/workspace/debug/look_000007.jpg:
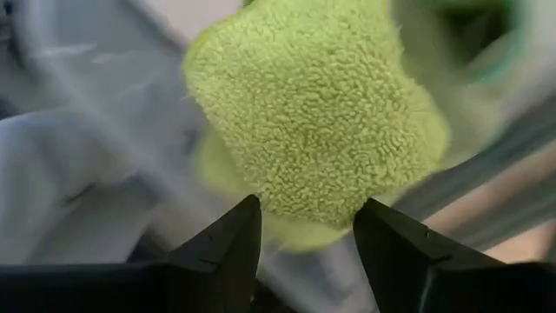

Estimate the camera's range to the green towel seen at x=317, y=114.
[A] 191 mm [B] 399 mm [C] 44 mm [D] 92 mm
[D]
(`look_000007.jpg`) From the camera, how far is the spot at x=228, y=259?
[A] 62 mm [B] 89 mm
[A]
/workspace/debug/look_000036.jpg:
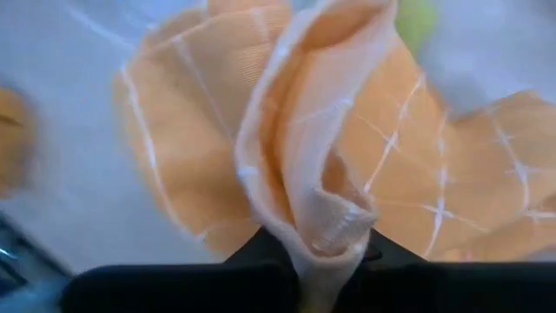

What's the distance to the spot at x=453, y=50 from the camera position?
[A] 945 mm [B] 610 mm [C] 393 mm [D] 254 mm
[D]
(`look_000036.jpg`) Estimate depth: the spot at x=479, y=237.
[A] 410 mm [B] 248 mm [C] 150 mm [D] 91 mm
[B]
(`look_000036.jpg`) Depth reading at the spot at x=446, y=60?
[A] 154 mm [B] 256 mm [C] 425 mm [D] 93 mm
[B]
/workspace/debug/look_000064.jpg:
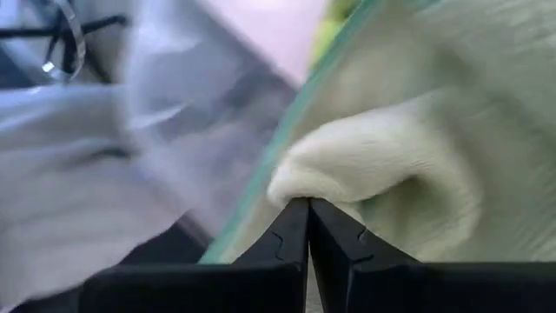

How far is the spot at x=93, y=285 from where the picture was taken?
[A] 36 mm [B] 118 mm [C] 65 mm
[A]
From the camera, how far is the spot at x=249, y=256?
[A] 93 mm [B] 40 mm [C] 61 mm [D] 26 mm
[C]
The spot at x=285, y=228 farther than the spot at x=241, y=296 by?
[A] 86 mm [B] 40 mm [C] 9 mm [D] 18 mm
[B]
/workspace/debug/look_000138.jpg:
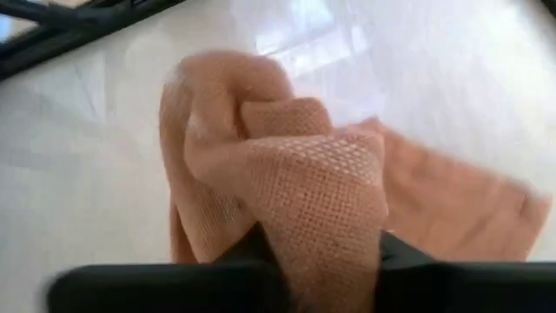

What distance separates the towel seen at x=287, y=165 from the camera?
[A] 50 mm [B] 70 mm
[B]
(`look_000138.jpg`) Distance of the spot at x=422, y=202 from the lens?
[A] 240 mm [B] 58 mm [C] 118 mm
[A]
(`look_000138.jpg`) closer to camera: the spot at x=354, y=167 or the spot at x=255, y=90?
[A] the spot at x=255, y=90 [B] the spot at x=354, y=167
[B]
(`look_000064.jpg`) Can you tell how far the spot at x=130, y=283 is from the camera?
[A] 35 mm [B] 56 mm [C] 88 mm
[A]
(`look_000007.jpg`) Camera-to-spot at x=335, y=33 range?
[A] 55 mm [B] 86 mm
[B]
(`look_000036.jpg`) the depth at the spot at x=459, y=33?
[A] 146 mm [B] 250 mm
[B]
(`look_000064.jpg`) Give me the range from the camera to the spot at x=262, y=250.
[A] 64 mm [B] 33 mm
[A]
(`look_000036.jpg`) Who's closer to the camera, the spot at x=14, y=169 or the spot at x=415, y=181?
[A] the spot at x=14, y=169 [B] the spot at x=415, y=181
[B]
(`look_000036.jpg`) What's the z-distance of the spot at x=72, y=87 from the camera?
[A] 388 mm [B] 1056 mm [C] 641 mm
[A]
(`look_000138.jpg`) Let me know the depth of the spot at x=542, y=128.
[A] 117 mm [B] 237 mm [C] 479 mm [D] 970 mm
[B]
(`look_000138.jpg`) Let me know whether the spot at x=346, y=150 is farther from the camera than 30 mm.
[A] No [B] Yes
[B]
